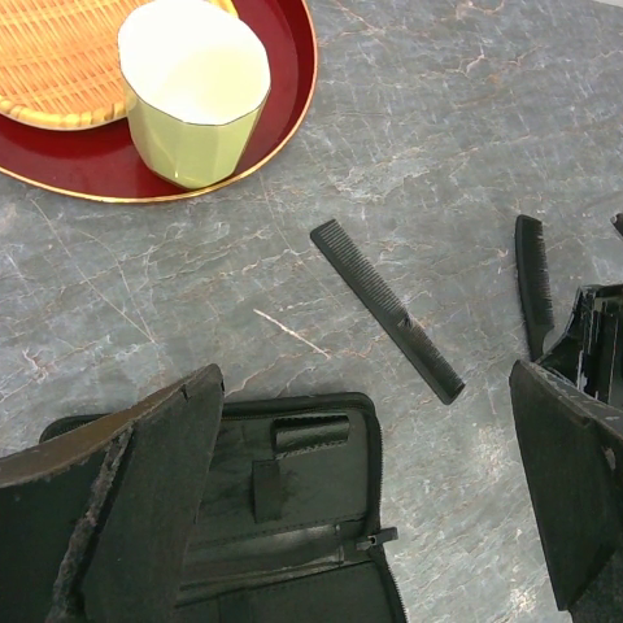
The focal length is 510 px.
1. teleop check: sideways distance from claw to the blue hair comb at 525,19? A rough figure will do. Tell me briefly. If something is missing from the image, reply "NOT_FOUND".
NOT_FOUND
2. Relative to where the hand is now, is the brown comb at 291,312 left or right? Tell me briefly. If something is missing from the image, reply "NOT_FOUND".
NOT_FOUND
